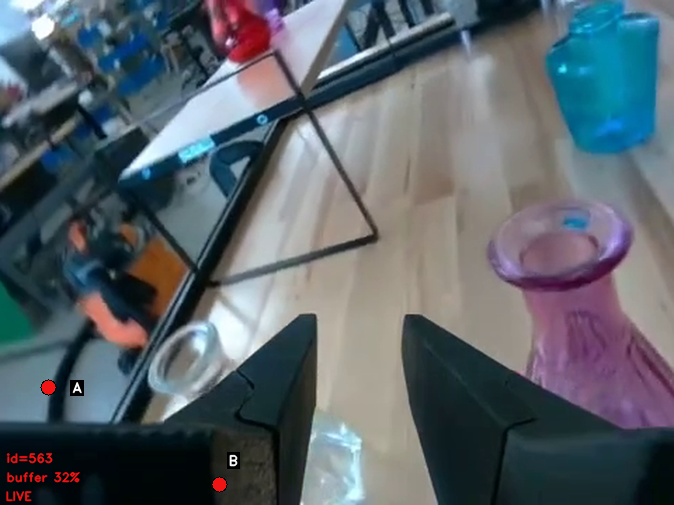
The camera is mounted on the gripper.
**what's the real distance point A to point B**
Roughly 2.779 meters.

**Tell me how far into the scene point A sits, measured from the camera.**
Roughly 2.284 meters.

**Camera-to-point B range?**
Roughly 0.036 meters.

